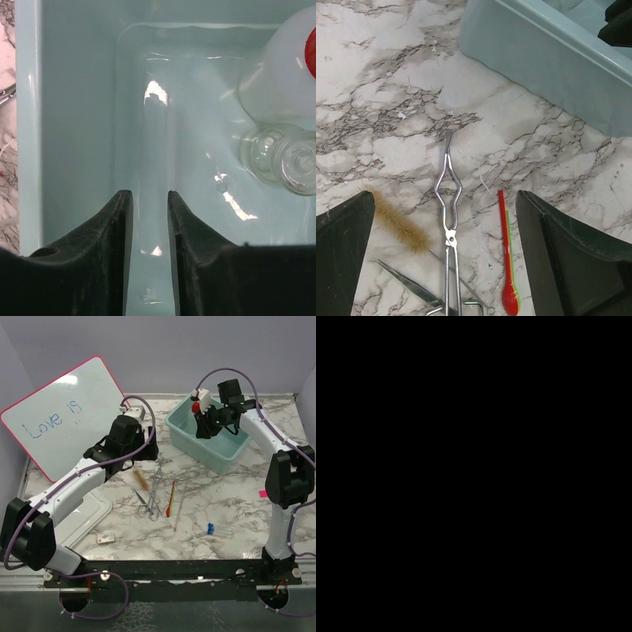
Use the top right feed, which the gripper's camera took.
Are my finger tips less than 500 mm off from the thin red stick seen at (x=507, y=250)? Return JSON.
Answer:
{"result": true}
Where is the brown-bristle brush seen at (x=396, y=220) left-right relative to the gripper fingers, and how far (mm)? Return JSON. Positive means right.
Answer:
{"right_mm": -60}
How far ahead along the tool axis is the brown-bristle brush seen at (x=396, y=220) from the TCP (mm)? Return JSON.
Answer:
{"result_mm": 65}
